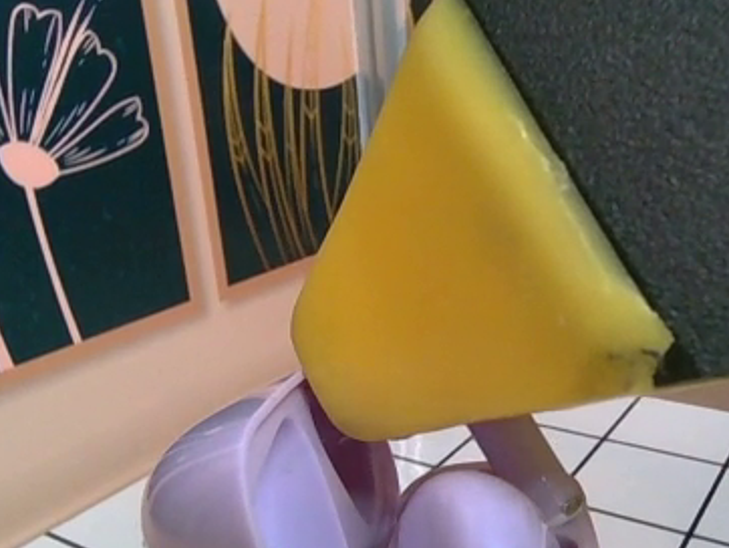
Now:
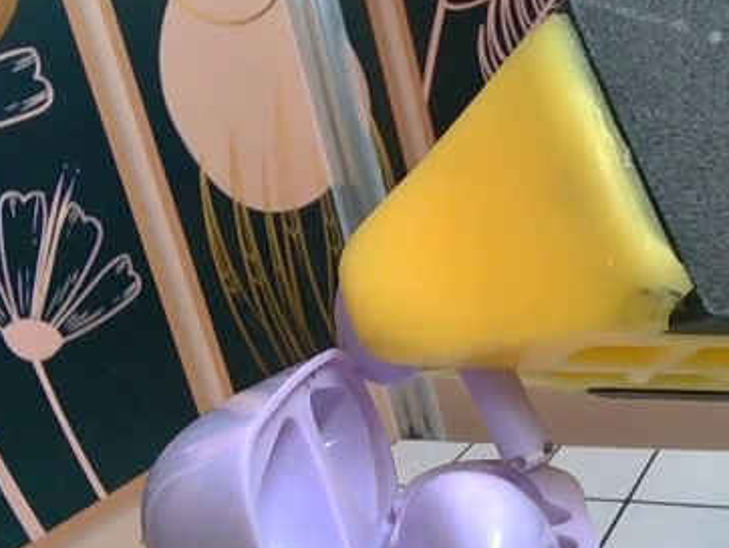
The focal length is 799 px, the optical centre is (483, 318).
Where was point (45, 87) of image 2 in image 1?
out of view
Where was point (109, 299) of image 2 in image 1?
[113, 140]
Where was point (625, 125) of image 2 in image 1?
moved
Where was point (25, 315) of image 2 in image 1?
[23, 137]
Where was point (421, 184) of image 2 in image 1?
moved
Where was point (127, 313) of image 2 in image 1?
[129, 159]
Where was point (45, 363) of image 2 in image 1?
[37, 192]
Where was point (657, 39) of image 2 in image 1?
moved
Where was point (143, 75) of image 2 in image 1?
out of view
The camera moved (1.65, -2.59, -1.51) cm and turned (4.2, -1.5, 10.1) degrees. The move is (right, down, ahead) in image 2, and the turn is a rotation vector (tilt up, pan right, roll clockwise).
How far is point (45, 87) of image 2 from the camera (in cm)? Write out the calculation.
Same point in image 1: out of view, so can't triangulate
Estimated depth ≈ 59.2 cm
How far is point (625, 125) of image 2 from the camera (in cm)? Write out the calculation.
Same point in image 1: it moved, so can't triangulate
Estimated depth ≈ 7.8 cm
